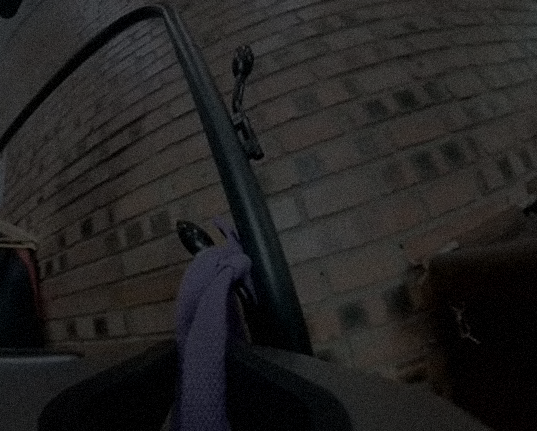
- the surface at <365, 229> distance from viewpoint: 36.3cm
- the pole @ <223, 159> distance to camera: 15.4cm
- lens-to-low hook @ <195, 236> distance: 14.8cm
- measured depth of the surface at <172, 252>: 38.9cm
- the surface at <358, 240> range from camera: 36.1cm
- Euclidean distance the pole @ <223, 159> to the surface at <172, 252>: 29.7cm
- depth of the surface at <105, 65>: 56.2cm
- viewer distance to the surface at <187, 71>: 18.1cm
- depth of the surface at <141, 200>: 42.2cm
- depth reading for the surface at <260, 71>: 45.4cm
